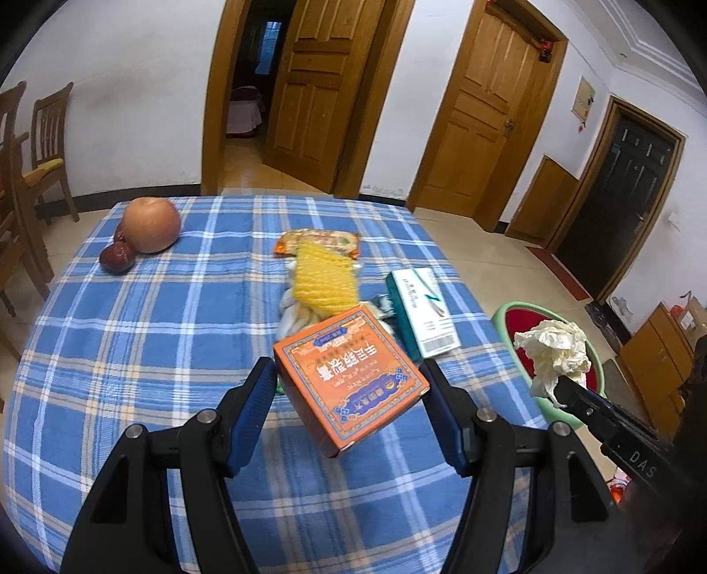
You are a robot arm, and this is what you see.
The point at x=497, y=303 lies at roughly 136 centimeters from the camera.
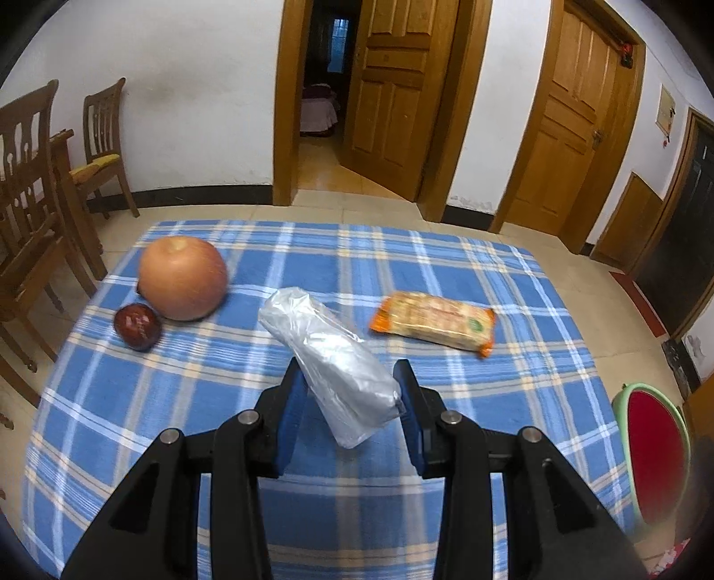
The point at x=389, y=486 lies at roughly 13 centimeters from the camera.
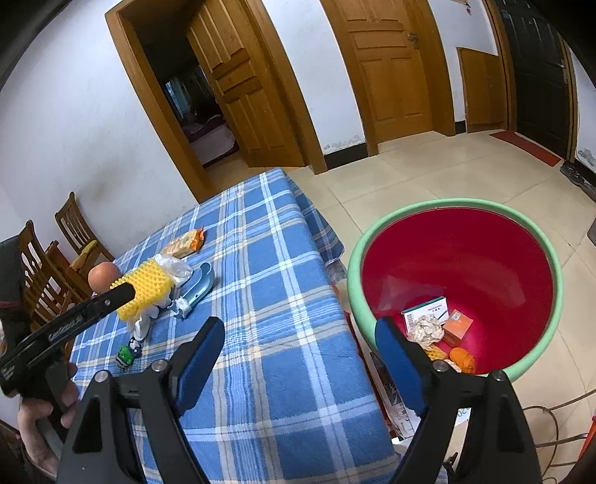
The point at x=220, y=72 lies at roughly 141 centimeters from the camera.
